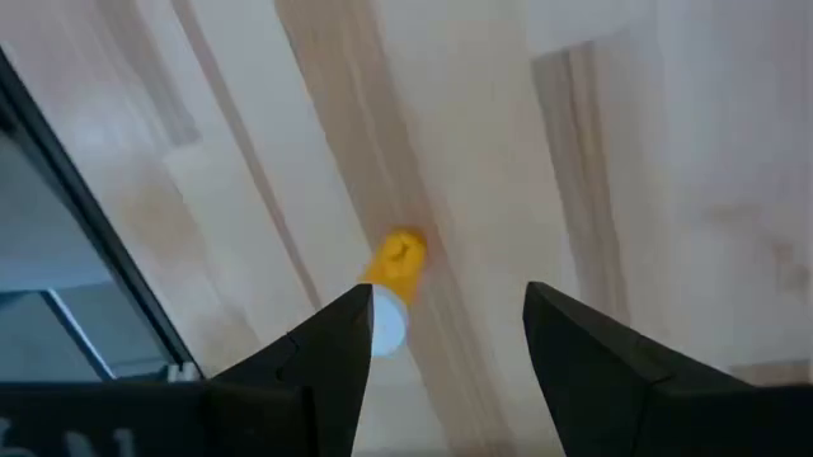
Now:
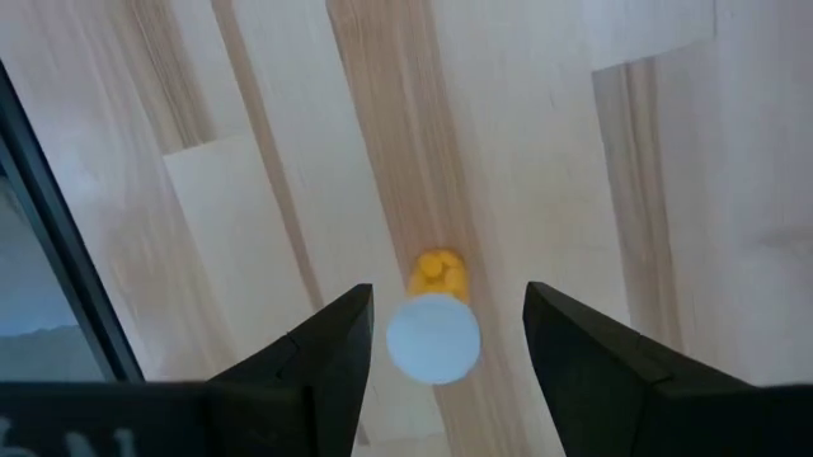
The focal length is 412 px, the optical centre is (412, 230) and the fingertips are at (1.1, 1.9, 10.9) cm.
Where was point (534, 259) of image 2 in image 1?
[487, 234]
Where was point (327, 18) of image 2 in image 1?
[281, 29]
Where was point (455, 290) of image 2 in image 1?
[415, 265]
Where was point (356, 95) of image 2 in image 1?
[314, 97]
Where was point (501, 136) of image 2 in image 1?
[447, 127]
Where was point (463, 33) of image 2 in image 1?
[404, 35]
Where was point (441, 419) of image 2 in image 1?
[417, 369]
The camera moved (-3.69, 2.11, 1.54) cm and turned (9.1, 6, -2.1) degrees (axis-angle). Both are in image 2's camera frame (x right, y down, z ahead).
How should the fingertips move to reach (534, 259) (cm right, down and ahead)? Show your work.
Match in image 1: (487, 234)
Lens distortion: small
Corrected for the turn = (487, 234) rotated by (-9.1, -6, 2.1) degrees = (442, 302)
Disparity in x = 442 - 534 = -92 px
Pixels from centre = 442 - 412 = 30 px
Depth = (focal length * move right - pixels from centre * move ahead) / disparity = (412 * (-3.69) - 30 * 1.54) / (-92) = (-1520.28 - 46.2) / (-92) = -1566.48 / (-92) = 17.0 cm
Right of the camera = (x - centre x) * depth / focal length = (534 - 412) * 17.0 / 412 = 5.0 cm
Down from the camera = (y - centre y) * depth / focal length = (259 - 230) * 17.0 / 412 = 1.2 cm
From the fingertips = (right, down, depth) - fingertips = (5.0, 1.2, 17.0) - (1.1, 1.9, 10.9) = (3.9, -0.7, 6.1) cm
Between the fingers? no
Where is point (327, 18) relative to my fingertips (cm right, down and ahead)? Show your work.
Match in image 1: (281, 29)
Lens distortion: small
Corrected for the turn = (281, 29) rotated by (-9.1, -6, 2.1) degrees = (248, 94)
Disparity in x = 248 - 327 = -79 px
Pixels from centre = 248 - 412 = -164 px
Depth = (focal length * move right - pixels from centre * move ahead) / disparity = (412 * (-3.69) - (-164) * 1.54) / (-79) = (-1520.28 - (-252.56)) / (-79) = -1267.72 / (-79) = 16.0 cm
Right of the camera = (x - centre x) * depth / focal length = (327 - 412) * 16.0 / 412 = -3.3 cm
Down from the camera = (y - centre y) * depth / focal length = (18 - 230) * 16.0 / 412 = -8.2 cm
From the fingertips = (right, down, depth) - fingertips = (-3.3, -8.2, 16.0) - (1.1, 1.9, 10.9) = (-4.4, -10.1, 5.1) cm
Between the fingers? no
